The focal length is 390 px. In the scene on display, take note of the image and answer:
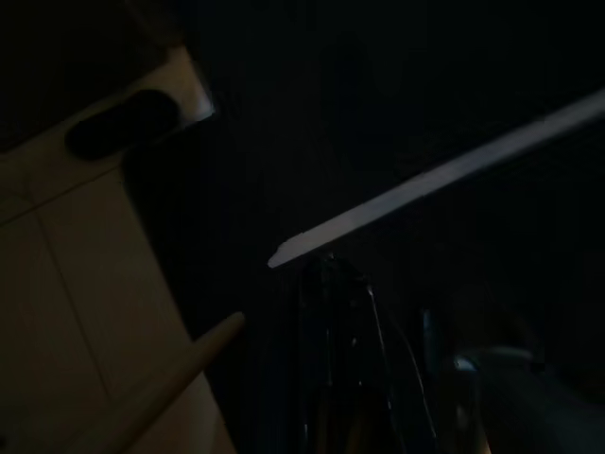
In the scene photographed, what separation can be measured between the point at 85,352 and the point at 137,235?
0.223m

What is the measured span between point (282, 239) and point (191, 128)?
0.826 feet

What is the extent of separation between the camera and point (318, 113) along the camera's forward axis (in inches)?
25.14

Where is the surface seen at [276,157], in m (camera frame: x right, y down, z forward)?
(-0.046, -0.118, 0.640)

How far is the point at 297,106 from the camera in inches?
25.33

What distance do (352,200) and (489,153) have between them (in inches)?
9.03

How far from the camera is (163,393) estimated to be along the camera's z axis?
393mm

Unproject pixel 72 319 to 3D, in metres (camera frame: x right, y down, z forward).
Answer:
(-0.407, 0.160, 0.669)

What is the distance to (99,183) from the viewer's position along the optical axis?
67.5 cm

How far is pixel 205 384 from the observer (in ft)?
2.056

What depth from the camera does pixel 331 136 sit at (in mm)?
633

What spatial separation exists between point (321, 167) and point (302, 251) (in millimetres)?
140

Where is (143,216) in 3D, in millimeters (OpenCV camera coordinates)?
(-279, -21, 662)

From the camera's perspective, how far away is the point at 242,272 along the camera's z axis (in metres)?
0.634

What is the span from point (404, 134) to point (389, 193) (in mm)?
100

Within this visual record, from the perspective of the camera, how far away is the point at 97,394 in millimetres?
658

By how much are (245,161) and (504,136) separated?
0.421 metres

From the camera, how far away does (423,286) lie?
0.599m
